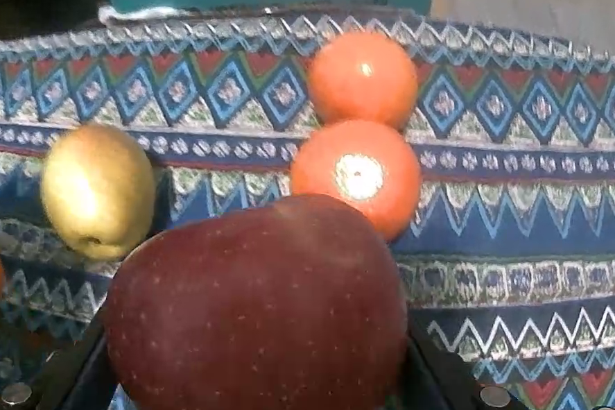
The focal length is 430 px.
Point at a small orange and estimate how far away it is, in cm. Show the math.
Position in the image: (360, 163)
Endpoints: (305, 142), (418, 198)
Size in pixels = √((418 − 305)² + (198 − 142)²) = 126 px
Physical size ≈ 6.3 cm
Distance from the camera = focal length × physical size / size in pixels = 430 × 6.3 / 126 = 21.5 cm
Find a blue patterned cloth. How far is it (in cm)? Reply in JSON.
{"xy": [537, 257], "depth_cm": 20.9}
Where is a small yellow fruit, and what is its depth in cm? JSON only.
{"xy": [98, 179], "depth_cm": 20.1}
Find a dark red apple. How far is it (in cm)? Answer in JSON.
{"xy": [256, 329], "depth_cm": 7.1}
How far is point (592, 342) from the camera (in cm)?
17.3
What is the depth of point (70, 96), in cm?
30.2
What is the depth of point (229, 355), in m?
0.071
